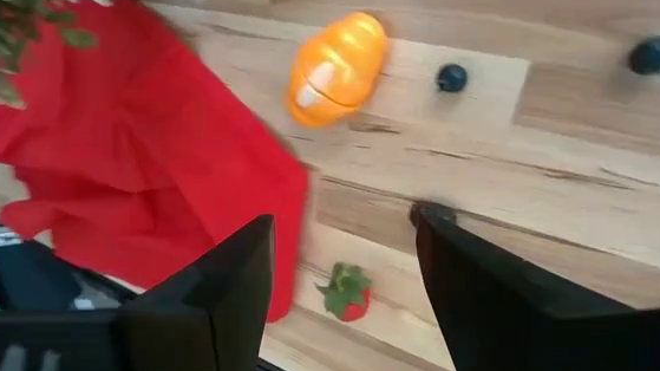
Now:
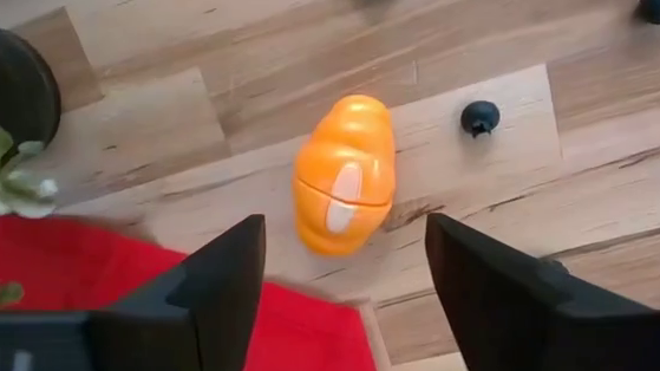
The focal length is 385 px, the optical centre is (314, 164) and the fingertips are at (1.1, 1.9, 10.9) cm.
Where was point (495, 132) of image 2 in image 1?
[462, 97]
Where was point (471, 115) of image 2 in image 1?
[444, 73]
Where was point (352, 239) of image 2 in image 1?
[317, 119]
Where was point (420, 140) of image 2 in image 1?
[404, 74]
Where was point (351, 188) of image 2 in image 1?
[322, 81]
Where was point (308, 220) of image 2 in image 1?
[289, 89]
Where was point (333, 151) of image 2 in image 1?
[324, 49]
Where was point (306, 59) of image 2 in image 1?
out of view
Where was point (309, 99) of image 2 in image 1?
[338, 2]
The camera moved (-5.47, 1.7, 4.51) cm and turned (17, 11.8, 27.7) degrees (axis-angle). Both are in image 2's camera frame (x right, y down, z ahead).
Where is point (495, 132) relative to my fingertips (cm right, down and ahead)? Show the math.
Same point in image 1: (462, 97)
Lens distortion: small
With the camera's turn undone = (462, 97) rotated by (-17, -11.8, -27.7) degrees = (358, 170)
Parallax in x = 358 - 495 = -137 px
Pixels from centre = 358 - 314 = 44 px
Depth = (focal length * move right - pixels from centre * move ahead) / parallax = (385 * (-5.47) - 44 * 4.51) / (-137) = (-2105.95 - 198.44) / (-137) = -2304.39 / (-137) = 16.8 cm
Right of the camera = (x - centre x) * depth / focal length = (495 - 314) * 16.8 / 385 = 7.9 cm
Down from the camera = (y - centre y) * depth / focal length = (132 - 164) * 16.8 / 385 = -1.4 cm
Offset = (right, down, depth) - fingertips = (7.9, -1.4, 16.8) - (1.1, 1.9, 10.9) = (6.8, -3.3, 5.9) cm
Between the fingers? no
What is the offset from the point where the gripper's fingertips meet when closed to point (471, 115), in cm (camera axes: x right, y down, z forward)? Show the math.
Same point in image 1: (444, 73)
Lens distortion: small
With the camera's turn undone = (444, 73) rotated by (-17, -11.8, -27.7) degrees = (333, 158)
Parallax in x = 333 - 471 = -138 px
Pixels from centre = 333 - 314 = 19 px
Depth = (focal length * move right - pixels from centre * move ahead) / parallax = (385 * (-5.47) - 19 * 4.51) / (-138) = (-2105.95 - 85.69) / (-138) = -2191.64 / (-138) = 15.9 cm
Right of the camera = (x - centre x) * depth / focal length = (471 - 314) * 15.9 / 385 = 6.5 cm
Down from the camera = (y - centre y) * depth / focal length = (115 - 164) * 15.9 / 385 = -2.0 cm
Offset = (right, down, depth) - fingertips = (6.5, -2.0, 15.9) - (1.1, 1.9, 10.9) = (5.4, -3.9, 5.0) cm
Between the fingers? no
